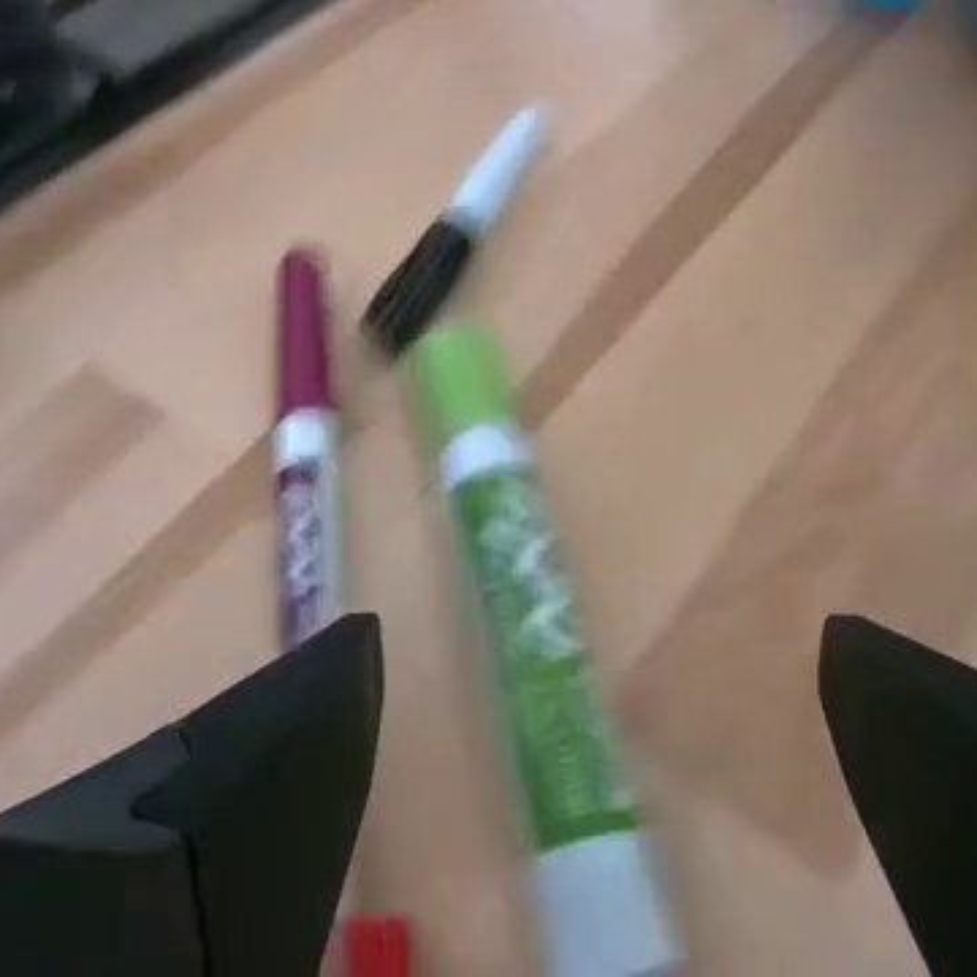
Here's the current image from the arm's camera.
1. To grab the green marker at (527,647) from the side while staying clear of the purple marker at (299,454), approach from its left or right side, camera's view? Return JSON.
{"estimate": "right"}
2. Nudging the purple marker at (299,454) so it sits further from the image's vertical centre line means moving it which way, right or left? Return JSON.
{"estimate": "left"}
